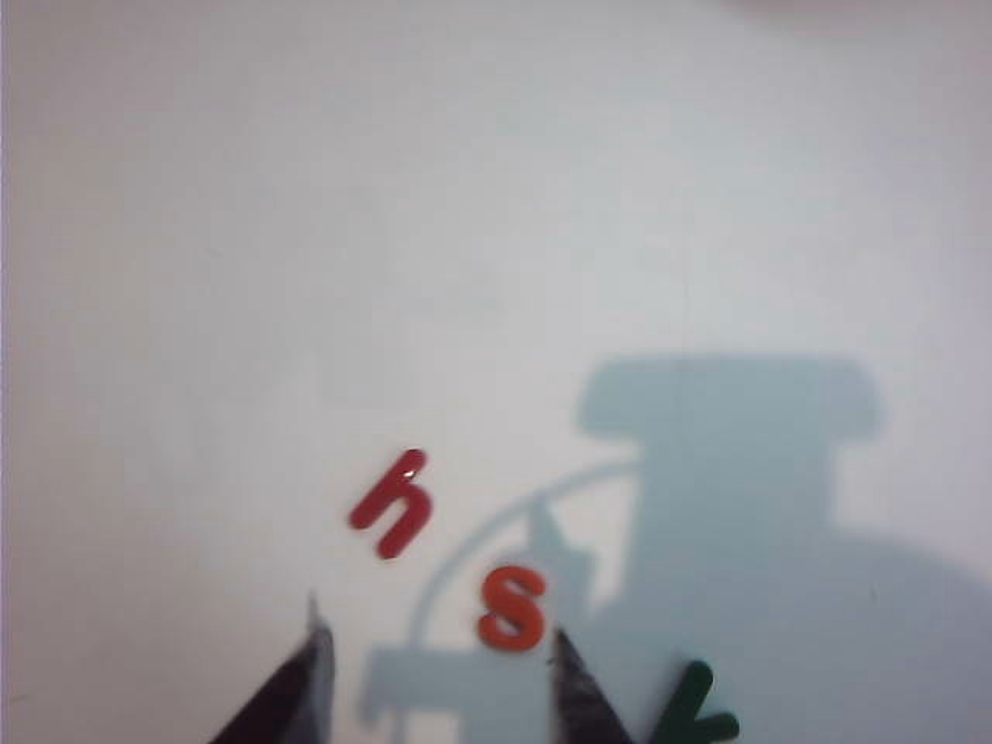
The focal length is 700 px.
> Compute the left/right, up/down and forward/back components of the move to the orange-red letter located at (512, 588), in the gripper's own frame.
0.9 cm to the right; 9.0 cm down; 8.8 cm forward.
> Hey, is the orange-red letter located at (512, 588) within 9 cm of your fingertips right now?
No.
